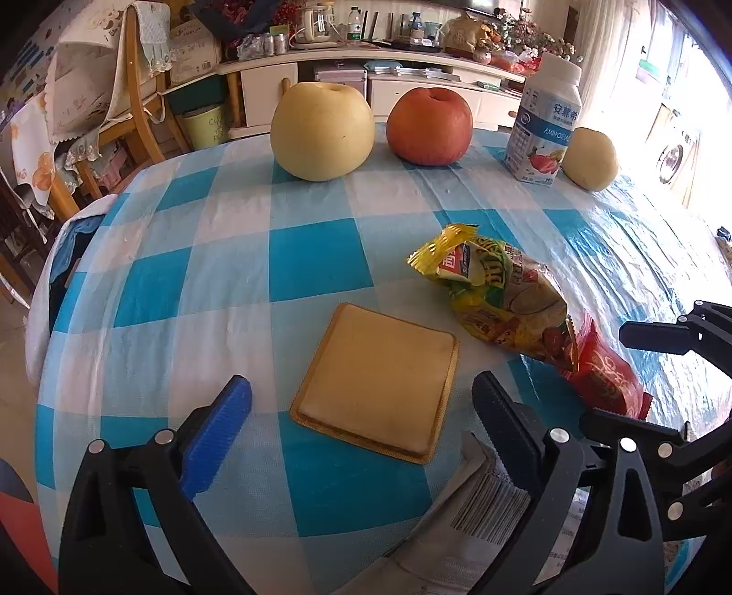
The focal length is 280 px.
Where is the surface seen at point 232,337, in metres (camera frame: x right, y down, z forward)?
(-0.064, 0.019, 0.128)

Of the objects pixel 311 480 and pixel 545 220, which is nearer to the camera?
pixel 311 480

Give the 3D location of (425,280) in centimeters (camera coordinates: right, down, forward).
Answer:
(3.5, -1.0, 15.1)

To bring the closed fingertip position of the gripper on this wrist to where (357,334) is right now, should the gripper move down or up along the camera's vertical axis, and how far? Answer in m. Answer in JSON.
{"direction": "up", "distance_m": 0.019}

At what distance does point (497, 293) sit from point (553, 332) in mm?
33

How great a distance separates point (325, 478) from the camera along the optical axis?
0.095 metres

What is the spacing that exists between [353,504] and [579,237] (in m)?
0.252

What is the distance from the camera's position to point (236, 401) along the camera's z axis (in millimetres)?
97

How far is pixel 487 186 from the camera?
8.29 inches

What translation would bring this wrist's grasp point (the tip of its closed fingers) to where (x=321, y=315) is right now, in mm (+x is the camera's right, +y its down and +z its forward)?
(-20, -27, 7)

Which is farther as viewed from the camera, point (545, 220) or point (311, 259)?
point (545, 220)

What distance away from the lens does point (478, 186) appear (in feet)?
0.687

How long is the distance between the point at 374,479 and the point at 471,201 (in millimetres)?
196

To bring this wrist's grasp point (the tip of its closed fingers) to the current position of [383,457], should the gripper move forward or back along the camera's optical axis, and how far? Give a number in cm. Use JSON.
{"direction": "back", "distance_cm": 3.0}

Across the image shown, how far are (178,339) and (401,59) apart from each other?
4.374 ft

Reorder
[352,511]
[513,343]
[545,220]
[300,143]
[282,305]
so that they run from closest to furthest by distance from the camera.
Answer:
1. [352,511]
2. [513,343]
3. [282,305]
4. [300,143]
5. [545,220]

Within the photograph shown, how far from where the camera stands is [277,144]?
0.169 meters

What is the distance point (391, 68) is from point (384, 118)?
0.258m

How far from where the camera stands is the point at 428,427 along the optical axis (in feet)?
0.331

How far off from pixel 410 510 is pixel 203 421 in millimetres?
85

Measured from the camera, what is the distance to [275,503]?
0.087 metres

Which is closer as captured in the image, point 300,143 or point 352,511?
point 352,511

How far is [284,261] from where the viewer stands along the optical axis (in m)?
0.156

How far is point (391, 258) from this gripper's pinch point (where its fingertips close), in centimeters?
6.7

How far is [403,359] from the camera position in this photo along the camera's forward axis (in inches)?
4.58

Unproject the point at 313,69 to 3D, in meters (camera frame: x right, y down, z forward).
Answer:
(-0.207, -0.989, 0.897)

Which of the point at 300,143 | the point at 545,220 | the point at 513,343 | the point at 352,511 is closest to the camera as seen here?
the point at 352,511
